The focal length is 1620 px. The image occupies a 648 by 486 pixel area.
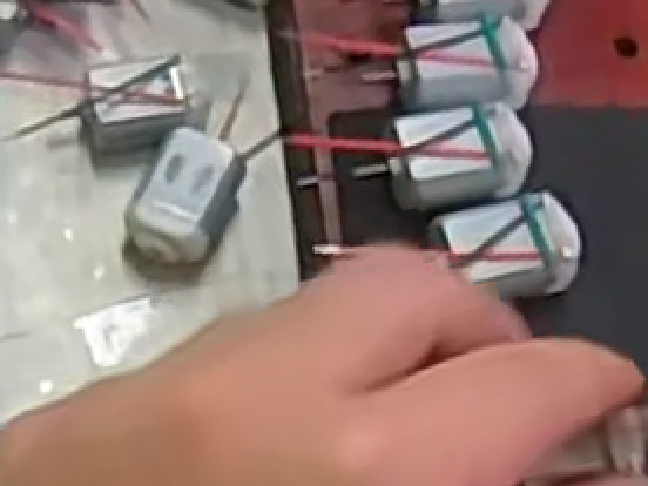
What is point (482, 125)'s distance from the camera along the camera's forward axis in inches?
13.16

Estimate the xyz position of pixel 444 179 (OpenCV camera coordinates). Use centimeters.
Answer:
(2.4, -1.3, 33.0)

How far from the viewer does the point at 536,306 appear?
33.5 cm

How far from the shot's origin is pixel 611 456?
31.0 centimetres

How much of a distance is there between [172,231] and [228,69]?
5.3 centimetres

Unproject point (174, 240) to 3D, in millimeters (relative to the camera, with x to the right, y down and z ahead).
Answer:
(-32, 0, 344)

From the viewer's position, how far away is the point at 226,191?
0.349m

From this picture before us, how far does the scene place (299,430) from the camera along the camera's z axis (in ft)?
0.772

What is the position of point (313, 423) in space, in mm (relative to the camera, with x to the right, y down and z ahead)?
(-2, 26, 236)

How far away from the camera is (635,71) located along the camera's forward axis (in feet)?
1.198

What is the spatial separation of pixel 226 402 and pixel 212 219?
10.8cm

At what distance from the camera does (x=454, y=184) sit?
0.331 metres

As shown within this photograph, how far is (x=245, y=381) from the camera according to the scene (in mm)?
245

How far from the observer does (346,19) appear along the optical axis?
14.34 inches
